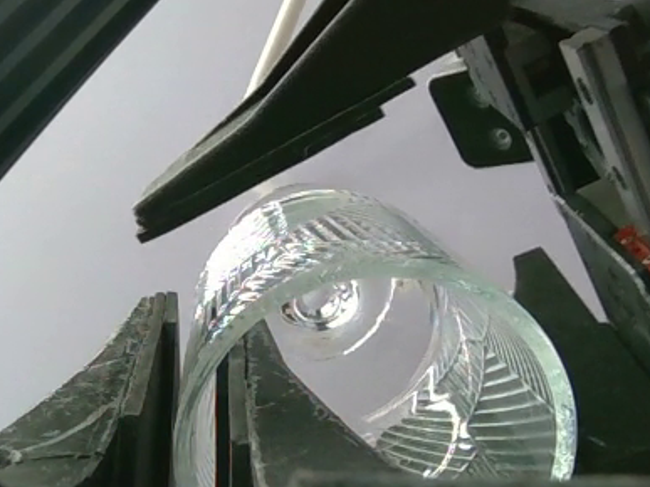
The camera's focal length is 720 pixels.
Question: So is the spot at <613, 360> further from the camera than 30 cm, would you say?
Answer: No

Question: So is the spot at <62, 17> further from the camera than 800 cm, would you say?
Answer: No

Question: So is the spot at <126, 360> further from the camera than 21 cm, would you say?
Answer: No

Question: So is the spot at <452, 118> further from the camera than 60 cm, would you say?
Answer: No

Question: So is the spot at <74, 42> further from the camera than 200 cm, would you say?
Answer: Yes

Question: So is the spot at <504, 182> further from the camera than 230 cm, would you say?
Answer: No

